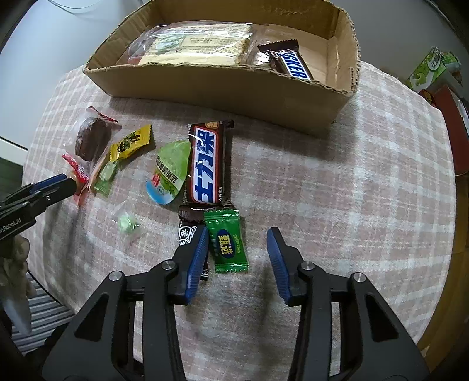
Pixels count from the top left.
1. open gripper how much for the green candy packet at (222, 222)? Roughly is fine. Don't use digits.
Two centimetres.
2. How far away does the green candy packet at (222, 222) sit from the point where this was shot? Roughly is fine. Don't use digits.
Twelve centimetres.
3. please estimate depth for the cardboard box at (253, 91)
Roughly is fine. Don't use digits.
Ten centimetres.
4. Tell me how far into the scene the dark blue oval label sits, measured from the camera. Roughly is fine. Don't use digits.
Twelve centimetres.
